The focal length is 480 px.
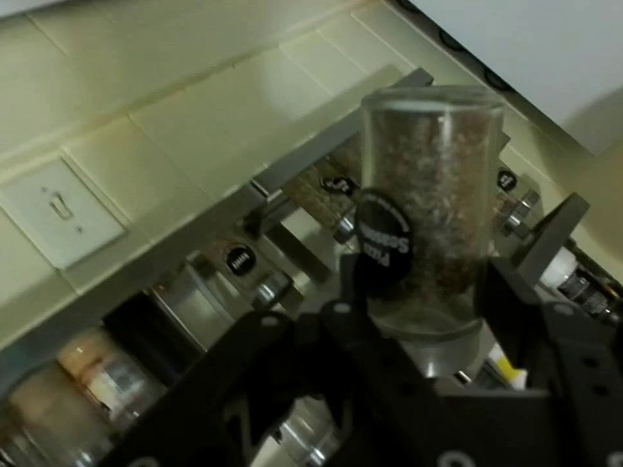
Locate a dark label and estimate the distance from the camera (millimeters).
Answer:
(384, 237), 140 millimeters

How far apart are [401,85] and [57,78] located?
414 millimetres

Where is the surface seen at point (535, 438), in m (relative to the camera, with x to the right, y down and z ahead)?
(0.040, 0.036, 0.083)

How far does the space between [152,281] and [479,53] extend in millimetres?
590

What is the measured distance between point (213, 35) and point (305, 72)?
13.6 centimetres

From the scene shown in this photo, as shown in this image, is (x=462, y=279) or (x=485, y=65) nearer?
(x=462, y=279)

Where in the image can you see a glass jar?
(431, 214)

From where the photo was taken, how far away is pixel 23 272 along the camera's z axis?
0.465 metres

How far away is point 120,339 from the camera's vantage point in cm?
38.9

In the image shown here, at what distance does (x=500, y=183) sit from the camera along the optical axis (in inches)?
22.46

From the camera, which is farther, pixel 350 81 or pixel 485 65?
pixel 485 65

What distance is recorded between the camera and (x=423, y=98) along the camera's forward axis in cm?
12.5

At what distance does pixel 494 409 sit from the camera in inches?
3.54

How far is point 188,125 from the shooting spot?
0.595 m

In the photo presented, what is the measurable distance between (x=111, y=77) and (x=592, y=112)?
634 mm

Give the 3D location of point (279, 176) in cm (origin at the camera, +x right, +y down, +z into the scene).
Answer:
(-3.3, -5.9, 49.1)

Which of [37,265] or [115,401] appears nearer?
[115,401]

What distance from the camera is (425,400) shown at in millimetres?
84

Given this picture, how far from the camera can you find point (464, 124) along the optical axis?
0.405ft
